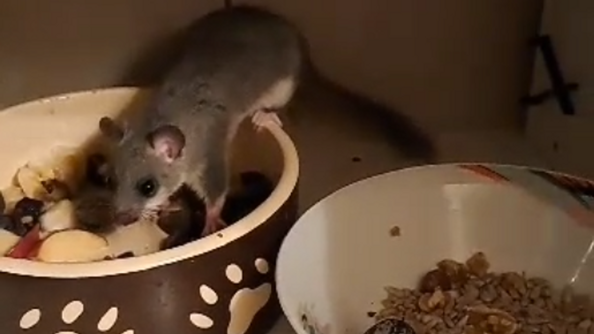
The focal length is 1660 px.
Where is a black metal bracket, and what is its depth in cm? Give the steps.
Pixel: (555, 80)
Edge pixels: (543, 35), (563, 114)
Span in pixels = sqrt((563 - 543)^2 + (114 - 35)^2) = 81 px
True span ≈ 5.2 cm
Depth = focal length * true span / span in pixels = 1660 * 5.2 / 81 = 106.6 cm
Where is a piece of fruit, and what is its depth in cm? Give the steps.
Pixel: (73, 247)
Edge pixels: (39, 248), (108, 245)
Span in pixels = sqrt((108 - 39)^2 + (248 - 245)^2) = 69 px
True span ≈ 3.9 cm
Depth = focal length * true span / span in pixels = 1660 * 3.9 / 69 = 93.8 cm
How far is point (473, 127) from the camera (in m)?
1.13
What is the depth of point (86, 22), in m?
1.07
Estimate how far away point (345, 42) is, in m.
1.09
